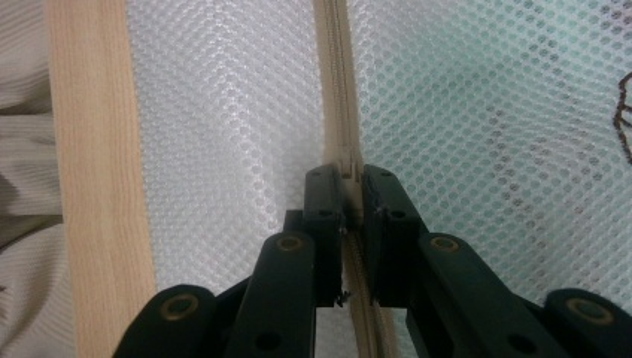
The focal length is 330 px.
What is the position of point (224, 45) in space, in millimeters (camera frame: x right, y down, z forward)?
(-37, -53, 130)

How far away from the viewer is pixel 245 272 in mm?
123

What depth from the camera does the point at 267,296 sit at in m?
0.056

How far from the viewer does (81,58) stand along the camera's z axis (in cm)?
15.0

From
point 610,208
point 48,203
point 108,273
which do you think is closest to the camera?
point 610,208

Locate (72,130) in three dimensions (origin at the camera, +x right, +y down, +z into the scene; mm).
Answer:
(-113, -22, 150)

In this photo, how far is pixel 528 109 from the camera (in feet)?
0.399

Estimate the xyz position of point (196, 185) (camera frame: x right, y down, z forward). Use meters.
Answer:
(-0.049, 0.003, 0.134)

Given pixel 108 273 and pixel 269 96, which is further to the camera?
pixel 108 273

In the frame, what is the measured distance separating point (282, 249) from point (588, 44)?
5.28 inches

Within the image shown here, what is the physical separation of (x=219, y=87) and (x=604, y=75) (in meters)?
0.144

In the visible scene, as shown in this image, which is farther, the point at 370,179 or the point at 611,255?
the point at 611,255

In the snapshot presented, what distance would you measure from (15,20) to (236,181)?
0.617 feet

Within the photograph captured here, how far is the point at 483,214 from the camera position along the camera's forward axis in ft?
0.400

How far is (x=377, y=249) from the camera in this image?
3.03 inches

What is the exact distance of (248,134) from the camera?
12.8 cm

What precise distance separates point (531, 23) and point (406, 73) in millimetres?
49

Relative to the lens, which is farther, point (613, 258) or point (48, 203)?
point (48, 203)

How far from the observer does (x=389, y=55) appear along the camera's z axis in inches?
4.96

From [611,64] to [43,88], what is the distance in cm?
29.6

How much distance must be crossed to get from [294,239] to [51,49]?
16.0cm

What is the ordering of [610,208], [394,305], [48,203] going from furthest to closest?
[48,203] > [610,208] > [394,305]

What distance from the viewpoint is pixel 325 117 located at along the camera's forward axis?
0.110m
